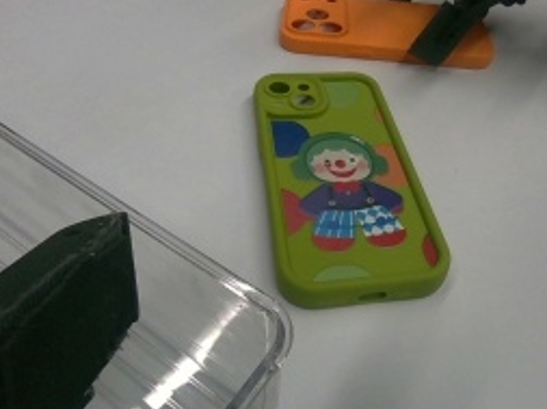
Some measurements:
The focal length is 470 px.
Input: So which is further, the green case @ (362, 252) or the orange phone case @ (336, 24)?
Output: The orange phone case, I'd say.
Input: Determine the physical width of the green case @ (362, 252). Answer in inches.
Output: About 3.0 inches.
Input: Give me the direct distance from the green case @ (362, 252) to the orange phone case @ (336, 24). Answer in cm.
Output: Around 19.6 centimeters.
